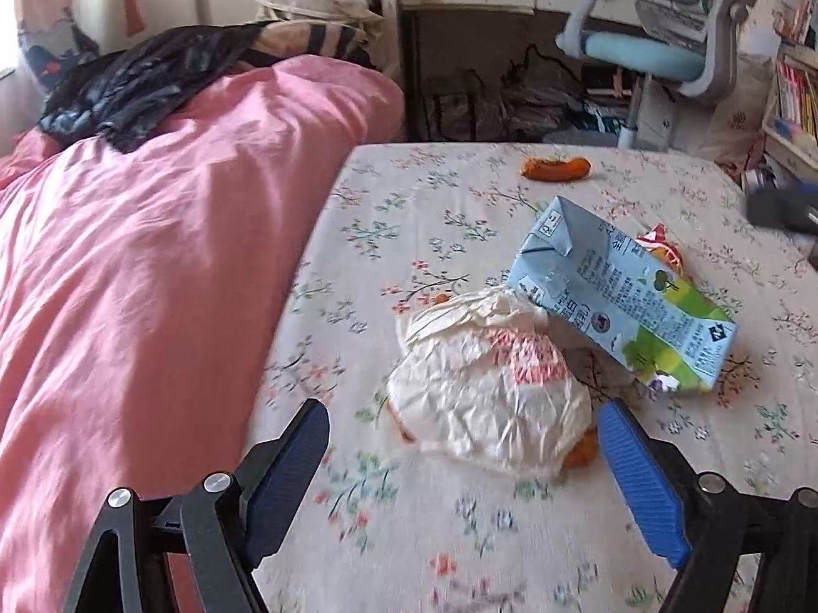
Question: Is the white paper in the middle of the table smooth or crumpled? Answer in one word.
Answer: Crumpled

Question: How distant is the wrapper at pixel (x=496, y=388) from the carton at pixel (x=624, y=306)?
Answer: 8 centimetres

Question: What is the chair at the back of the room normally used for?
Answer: It is used for sitting on.

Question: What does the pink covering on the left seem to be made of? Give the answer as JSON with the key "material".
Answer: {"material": "fabric"}

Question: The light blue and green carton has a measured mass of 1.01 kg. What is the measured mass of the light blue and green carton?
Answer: 1.01 kg

